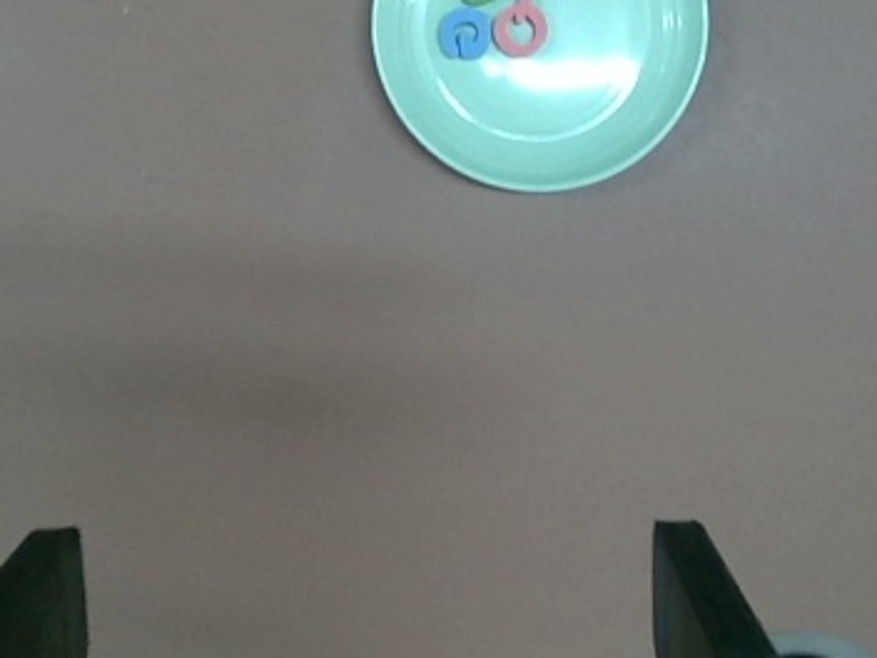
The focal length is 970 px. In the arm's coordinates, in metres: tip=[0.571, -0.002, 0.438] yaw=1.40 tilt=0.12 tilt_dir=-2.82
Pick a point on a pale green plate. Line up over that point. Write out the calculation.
Pale green plate: at (551, 98)
Going straight down, the gripper lands at: (447, 276)
Error right in the picture ≈ 0.064 m
Error up in the picture ≈ 0.109 m
Picture right, in the arm's axes = (cos(yaw), sin(yaw)) = (cos(1.40), sin(1.40)) = (0.170, 0.985)
Picture up, in the arm's axes = (-sin(yaw), cos(yaw)) = (-0.985, 0.170)
Move = error right · picture right + error up · picture up = 0.064 · (0.170, 0.985) + 0.109 · (-0.985, 0.170) = (-0.096, 0.082) m
Target = tip + move = (0.571, -0.002) + (-0.096, 0.082) = (0.475, 0.080) m
Length of the move = √((-0.096)² + 0.082²) = 0.126 m
Lined up already (within 0.02 m)? 0.126 ≥ 0.02, so no
